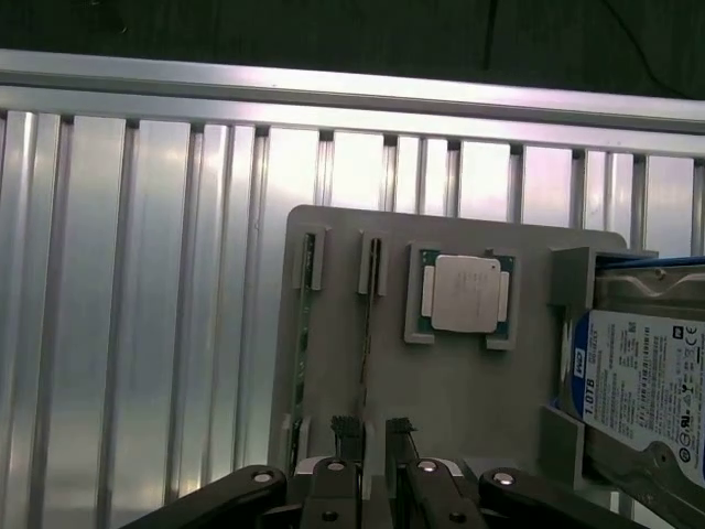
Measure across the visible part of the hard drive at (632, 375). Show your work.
Actual size ≈ 10.4 cm
Edge pixels: (632, 261), (632, 496)
Size in pixels = 496 - 261 = 235 px
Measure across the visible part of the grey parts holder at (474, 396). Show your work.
Actual size ≈ 16.9 cm
Edge pixels: (277, 333), (559, 357)
Size in pixels = √((559 - 277)² + (357 - 333)²) = 283 px
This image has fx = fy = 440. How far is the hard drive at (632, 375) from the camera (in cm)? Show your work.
Distance = focal length · actual size / size in pixels = 440 · 10.4 / 235 = 19.5 cm
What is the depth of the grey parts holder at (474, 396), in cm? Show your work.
Distance = focal length · actual size / size in pixels = 440 · 16.9 / 283 = 26.3 cm
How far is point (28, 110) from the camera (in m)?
0.263
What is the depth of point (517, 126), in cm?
27.2
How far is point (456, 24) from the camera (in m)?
1.144
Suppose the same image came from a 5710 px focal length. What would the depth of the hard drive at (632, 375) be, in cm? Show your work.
Distance = focal length · actual size / size in pixels = 5710 · 10.4 / 235 = 252.7 cm
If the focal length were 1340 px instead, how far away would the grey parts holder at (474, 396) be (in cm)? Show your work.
Distance = focal length · actual size / size in pixels = 1340 · 16.9 / 283 = 80.0 cm
